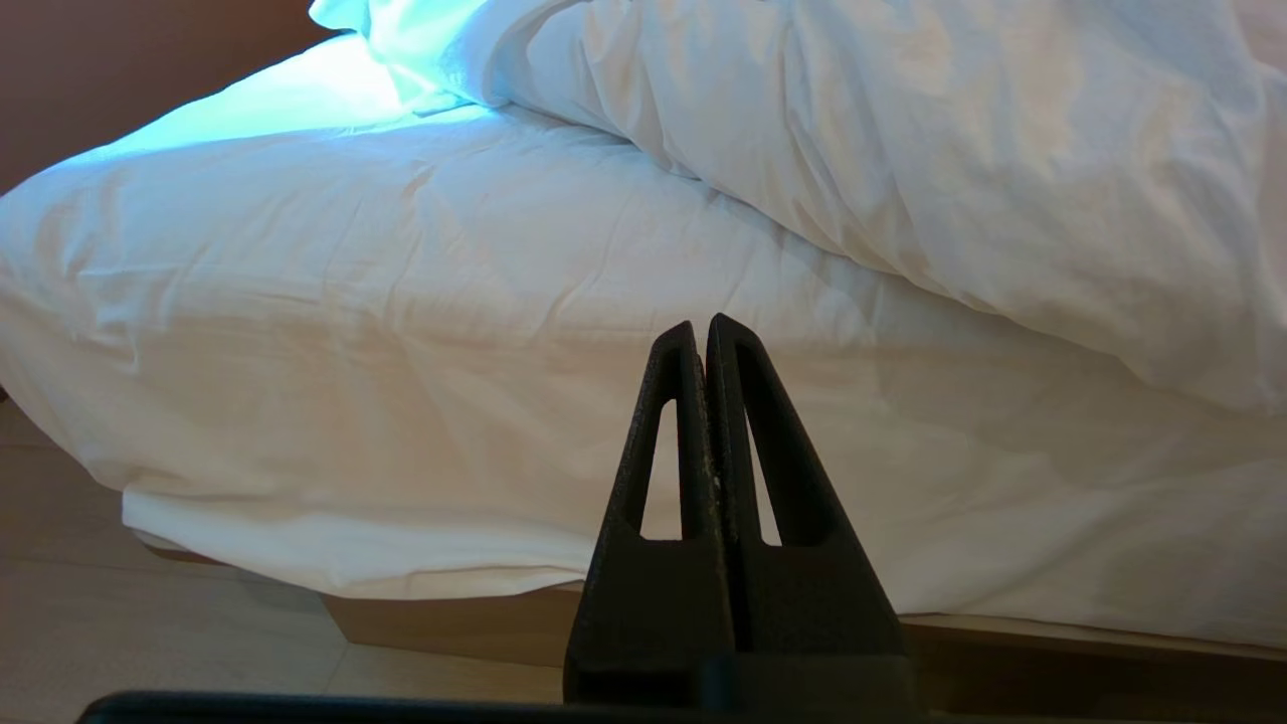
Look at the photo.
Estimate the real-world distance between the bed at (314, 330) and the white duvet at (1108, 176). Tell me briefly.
44.1 centimetres
